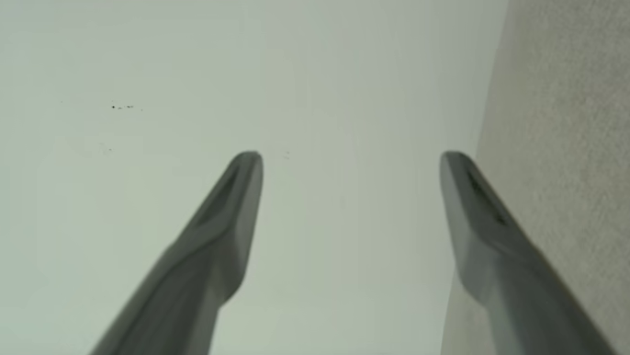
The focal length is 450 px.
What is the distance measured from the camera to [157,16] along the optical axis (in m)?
0.61

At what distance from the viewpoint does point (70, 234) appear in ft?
3.00

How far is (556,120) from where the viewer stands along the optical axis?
26.6cm

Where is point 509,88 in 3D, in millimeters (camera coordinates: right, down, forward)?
(160, -73, 355)

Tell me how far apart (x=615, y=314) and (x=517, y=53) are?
20.8 centimetres

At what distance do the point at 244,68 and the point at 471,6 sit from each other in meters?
0.33

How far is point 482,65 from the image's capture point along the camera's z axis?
0.62 m

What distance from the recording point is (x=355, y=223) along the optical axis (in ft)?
2.77

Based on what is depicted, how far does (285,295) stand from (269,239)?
180mm

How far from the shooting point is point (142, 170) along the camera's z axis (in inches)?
31.32

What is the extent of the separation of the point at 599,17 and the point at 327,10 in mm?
420

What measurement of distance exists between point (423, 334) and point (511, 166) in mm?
816

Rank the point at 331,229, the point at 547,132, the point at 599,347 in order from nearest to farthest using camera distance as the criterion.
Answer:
1. the point at 599,347
2. the point at 547,132
3. the point at 331,229

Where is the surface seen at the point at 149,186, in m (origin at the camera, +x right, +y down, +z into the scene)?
(-0.293, 0.014, 0.818)

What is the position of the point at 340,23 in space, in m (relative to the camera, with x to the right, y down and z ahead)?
(0.034, -0.211, 0.599)

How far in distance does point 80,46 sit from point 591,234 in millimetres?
680

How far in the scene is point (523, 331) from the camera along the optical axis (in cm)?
6.7

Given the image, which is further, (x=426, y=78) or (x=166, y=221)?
(x=166, y=221)

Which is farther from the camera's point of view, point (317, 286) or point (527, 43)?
point (317, 286)

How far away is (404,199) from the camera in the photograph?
0.80 metres

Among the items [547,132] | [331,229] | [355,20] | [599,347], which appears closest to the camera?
[599,347]

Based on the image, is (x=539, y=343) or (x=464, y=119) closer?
(x=539, y=343)

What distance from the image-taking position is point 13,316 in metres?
1.12
